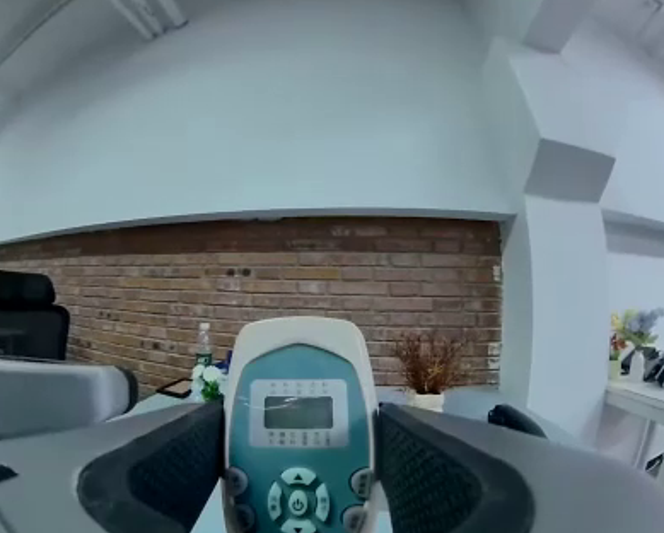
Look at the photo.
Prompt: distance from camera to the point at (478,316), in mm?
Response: 982

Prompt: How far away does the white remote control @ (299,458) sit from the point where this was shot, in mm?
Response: 74

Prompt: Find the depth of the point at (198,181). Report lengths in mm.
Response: 974

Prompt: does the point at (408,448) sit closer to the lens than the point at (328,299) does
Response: yes

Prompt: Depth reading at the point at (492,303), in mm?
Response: 987

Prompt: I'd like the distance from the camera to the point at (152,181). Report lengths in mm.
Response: 991

